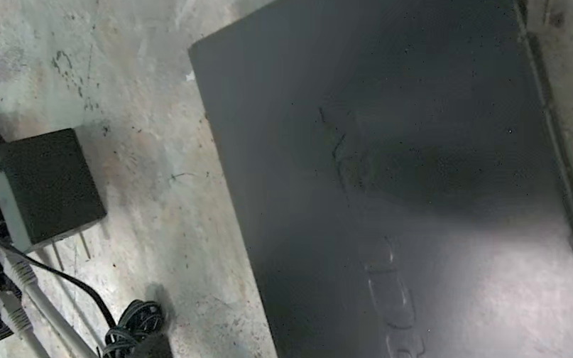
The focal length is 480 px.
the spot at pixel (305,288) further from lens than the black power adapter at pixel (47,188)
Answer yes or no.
no
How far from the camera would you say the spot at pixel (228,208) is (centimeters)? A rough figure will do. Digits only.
21
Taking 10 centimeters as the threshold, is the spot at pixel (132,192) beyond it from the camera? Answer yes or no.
yes
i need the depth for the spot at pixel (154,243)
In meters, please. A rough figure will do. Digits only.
0.25
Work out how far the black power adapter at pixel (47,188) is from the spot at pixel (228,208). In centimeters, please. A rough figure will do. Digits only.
12
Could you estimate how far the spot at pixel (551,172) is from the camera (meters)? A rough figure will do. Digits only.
0.09
